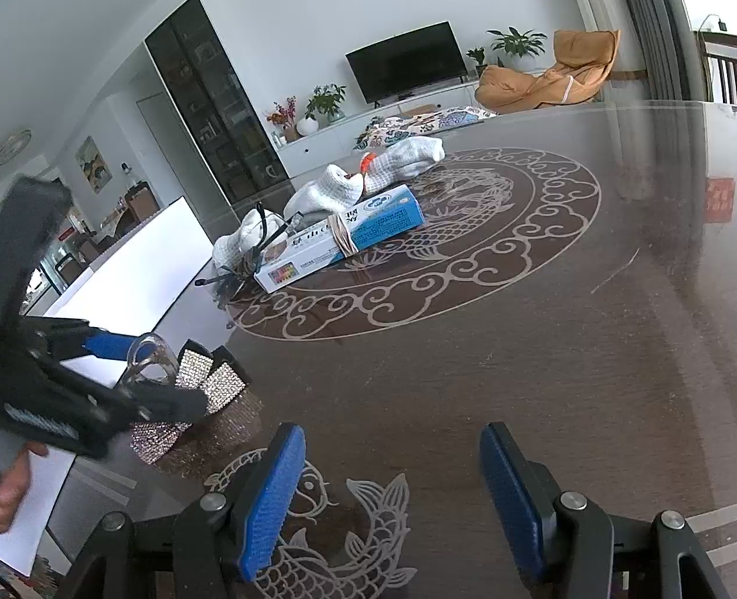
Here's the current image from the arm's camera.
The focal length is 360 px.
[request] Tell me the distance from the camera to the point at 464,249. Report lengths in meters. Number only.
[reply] 0.24
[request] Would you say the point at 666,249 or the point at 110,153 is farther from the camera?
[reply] point at 110,153
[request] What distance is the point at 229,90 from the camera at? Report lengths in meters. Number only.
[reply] 2.86
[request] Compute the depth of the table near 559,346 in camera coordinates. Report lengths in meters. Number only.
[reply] 0.14
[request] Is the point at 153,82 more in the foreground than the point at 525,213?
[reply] No.
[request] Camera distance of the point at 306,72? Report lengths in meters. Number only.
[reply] 2.74
